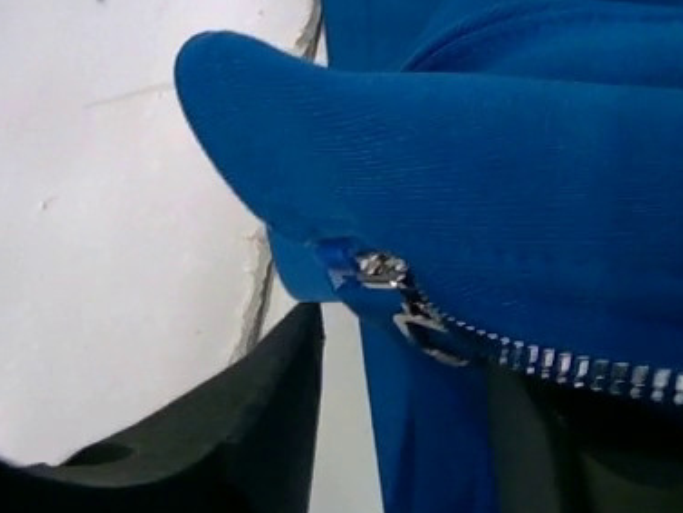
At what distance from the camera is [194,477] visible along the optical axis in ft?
0.23

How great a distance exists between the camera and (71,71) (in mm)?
360

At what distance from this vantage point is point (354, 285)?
0.451ft

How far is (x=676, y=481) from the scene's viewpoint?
0.06 metres

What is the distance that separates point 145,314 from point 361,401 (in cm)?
10.2

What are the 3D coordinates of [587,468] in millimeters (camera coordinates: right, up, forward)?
(24, -21, 70)

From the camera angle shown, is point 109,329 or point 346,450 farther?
point 109,329

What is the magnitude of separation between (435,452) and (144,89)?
0.21 meters

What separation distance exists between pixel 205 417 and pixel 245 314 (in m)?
0.14

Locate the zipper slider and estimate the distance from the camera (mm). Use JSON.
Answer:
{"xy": [383, 271], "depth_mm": 121}

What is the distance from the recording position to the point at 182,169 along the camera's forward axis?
0.902ft

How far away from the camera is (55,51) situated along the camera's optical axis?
0.38 metres

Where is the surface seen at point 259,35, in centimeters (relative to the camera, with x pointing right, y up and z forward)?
(-3.0, 8.2, 26.6)

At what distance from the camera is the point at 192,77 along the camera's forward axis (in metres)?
0.11

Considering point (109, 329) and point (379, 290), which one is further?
point (109, 329)

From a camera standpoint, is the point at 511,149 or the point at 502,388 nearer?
the point at 511,149

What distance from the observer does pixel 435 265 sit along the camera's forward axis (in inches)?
3.64

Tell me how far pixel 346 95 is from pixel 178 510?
53 millimetres
